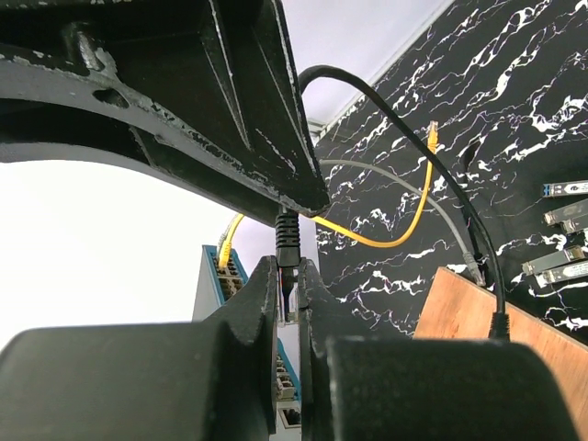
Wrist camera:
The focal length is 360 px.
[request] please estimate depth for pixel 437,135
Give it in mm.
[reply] Approximately 527 millimeters
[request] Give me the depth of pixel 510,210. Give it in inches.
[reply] Approximately 16.4 inches
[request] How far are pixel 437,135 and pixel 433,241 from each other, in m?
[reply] Approximately 0.156 meters
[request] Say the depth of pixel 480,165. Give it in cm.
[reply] Approximately 45.9 centimeters
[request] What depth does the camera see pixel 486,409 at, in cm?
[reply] Approximately 3.0 centimeters
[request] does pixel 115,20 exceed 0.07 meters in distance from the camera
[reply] Yes
